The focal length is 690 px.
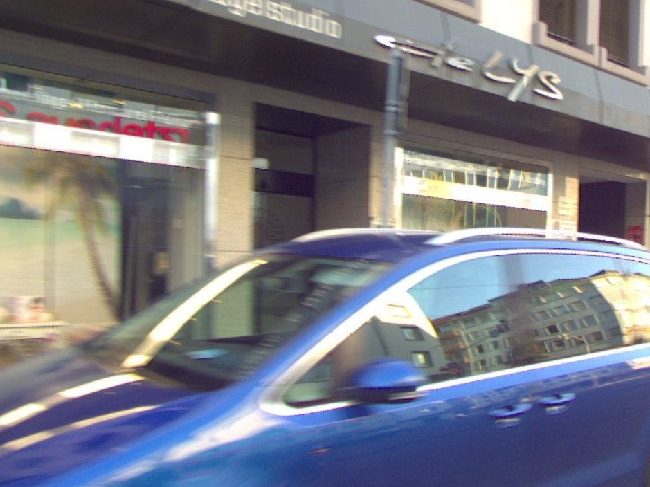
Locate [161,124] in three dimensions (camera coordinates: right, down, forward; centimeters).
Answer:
(-183, -129, 813)

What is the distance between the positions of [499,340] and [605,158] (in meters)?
8.25

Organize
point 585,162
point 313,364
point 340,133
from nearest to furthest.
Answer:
1. point 313,364
2. point 340,133
3. point 585,162

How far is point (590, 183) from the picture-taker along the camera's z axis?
39.5 feet

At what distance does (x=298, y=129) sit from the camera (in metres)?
8.45

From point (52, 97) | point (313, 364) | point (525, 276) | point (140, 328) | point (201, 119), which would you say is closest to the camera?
point (525, 276)

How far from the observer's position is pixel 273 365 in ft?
13.7

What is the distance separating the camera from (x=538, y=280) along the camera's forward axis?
10.0ft

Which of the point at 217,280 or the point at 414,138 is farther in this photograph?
the point at 414,138

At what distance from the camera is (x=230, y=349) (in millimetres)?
2896

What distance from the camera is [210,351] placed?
121 inches

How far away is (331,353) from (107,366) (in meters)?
1.60

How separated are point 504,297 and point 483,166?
6761 millimetres

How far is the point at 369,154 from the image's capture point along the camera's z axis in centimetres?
777

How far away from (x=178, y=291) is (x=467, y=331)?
1535 mm

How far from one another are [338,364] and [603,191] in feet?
30.5

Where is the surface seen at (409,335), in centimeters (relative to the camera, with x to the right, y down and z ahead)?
(46, 48, 367)

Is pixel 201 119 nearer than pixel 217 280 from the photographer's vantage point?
No

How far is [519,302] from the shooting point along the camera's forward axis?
307cm

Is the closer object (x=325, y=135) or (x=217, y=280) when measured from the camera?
(x=217, y=280)

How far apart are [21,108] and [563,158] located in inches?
273

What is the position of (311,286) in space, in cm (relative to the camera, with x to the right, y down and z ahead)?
(-5, 17, 276)

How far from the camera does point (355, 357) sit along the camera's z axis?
13.5 ft
